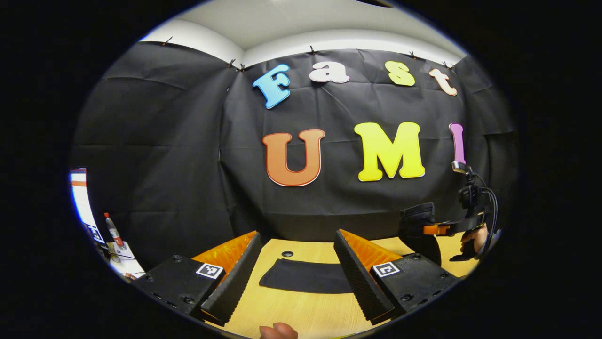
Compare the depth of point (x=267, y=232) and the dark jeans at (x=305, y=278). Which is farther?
Probably point (x=267, y=232).
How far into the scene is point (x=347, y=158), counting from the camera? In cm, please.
Point (x=347, y=158) sits about 62cm away.
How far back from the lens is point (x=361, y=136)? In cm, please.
Close to 59cm.
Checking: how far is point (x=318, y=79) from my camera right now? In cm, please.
Looks like 63cm.
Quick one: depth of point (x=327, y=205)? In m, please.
That's 0.63m.
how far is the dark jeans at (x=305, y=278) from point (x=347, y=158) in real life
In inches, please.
approx 21in
